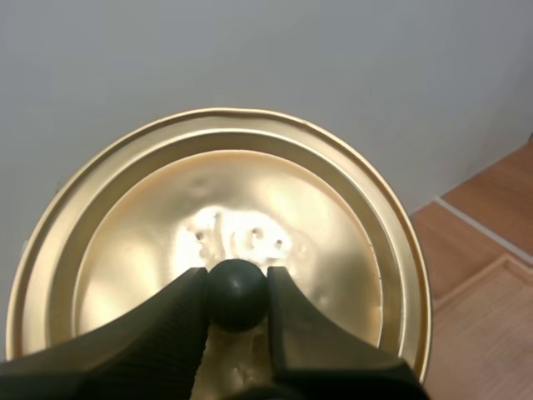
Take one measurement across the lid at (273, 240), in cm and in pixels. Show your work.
Real size ~ 15.9 cm
Edges: (35, 229), (418, 248)
Size in the image = sqrt((418 - 35)**2 + (248 - 229)**2) = 383 px
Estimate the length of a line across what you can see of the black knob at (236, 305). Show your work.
Real size ~ 2.5 cm
Edges: (236, 259), (236, 331)
Size in the image = 331 - 259 = 72 px
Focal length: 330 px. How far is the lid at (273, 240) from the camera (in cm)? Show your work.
Depth = focal length * real size / size in the image = 330 * 15.9 / 383 = 13.7 cm
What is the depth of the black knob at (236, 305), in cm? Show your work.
Depth = focal length * real size / size in the image = 330 * 2.5 / 72 = 11.5 cm
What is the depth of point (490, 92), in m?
0.487
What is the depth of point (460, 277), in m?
0.482
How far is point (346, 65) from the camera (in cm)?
32.6
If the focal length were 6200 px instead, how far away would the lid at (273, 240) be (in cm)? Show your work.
Depth = focal length * real size / size in the image = 6200 * 15.9 / 383 = 257.4 cm
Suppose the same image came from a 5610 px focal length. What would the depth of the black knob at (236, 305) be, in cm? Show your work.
Depth = focal length * real size / size in the image = 5610 * 2.5 / 72 = 194.8 cm
